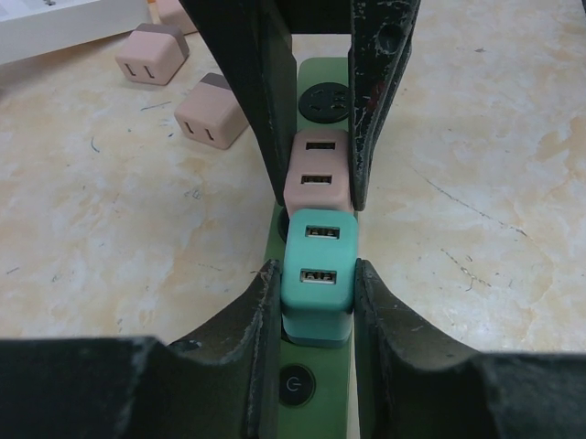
the point at (549,26) range from camera:
12 inches
the point at (345,287) distance from viewpoint:
5 inches
the point at (457,355)/the point at (408,190) closer to camera:
the point at (457,355)
